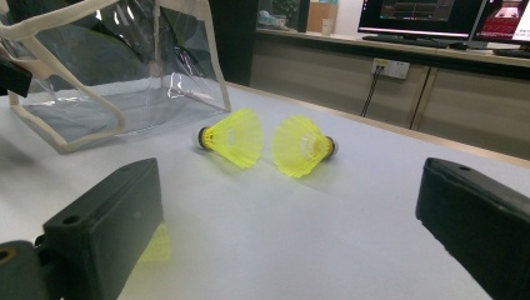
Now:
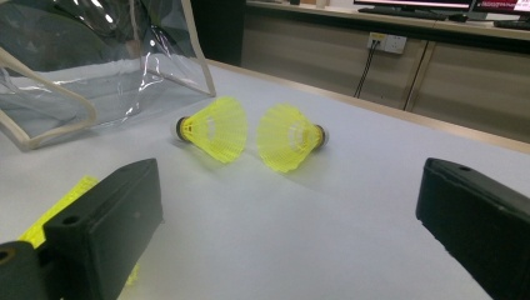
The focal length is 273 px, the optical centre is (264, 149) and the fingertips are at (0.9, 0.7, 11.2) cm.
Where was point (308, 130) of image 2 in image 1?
[319, 140]
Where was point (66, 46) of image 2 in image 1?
[107, 63]
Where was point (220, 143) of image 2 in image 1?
[238, 151]
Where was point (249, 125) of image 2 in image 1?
[264, 136]
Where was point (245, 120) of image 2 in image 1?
[261, 131]
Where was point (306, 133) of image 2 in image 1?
[317, 143]
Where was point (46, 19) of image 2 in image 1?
[93, 38]
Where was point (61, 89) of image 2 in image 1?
[100, 99]
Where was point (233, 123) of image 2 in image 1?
[250, 133]
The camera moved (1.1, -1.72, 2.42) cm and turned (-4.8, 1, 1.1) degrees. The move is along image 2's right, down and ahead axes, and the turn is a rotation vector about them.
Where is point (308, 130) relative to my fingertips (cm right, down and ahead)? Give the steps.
Same point in image 1: (319, 140)
Lens distortion: small
Without the rotation = (319, 140) rotated by (4.8, -1, -1.1) degrees = (314, 116)
Shift in y = 116 - 130 = -14 px
Pixels from centre = 116 - 149 = -33 px
Depth = (focal length · move down - pixels from centre · move ahead) / shift = (273 · (-1.72) - (-33) · 2.42) / (-14) = (-469.56 - (-79.86)) / (-14) = -389.7 / (-14) = 27.8 cm
Right of the camera = (x - centre x) · depth / focal length = (308 - 264) · 27.8 / 273 = 4.5 cm
Down from the camera = (y - centre y) · depth / focal length = (130 - 149) · 27.8 / 273 = -1.9 cm
Offset = (right, down, depth) - fingertips = (4.5, -1.9, 27.8) - (0.9, 0.7, 11.2) = (3.6, -2.6, 16.6) cm
Between the fingers? no
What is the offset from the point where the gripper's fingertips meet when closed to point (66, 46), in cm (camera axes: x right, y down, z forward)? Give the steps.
Same point in image 1: (107, 63)
Lens distortion: small
Without the rotation = (107, 63) rotated by (4.8, -1, -1.1) degrees = (94, 39)
Shift in x = 94 - 66 = 28 px
Pixels from centre = 94 - 264 = -170 px
Depth = (focal length · move right - pixels from centre · move ahead) / shift = (273 · 1.1 - (-170) · 2.42) / 28 = (300.3 - (-411.4)) / 28 = 711.7 / 28 = 25.4 cm
Right of the camera ≈ -18.7 cm
Down from the camera ≈ -9.7 cm
Offset = (right, down, depth) - fingertips = (-18.7, -9.7, 25.4) - (0.9, 0.7, 11.2) = (-19.6, -10.4, 14.2) cm
Between the fingers? no
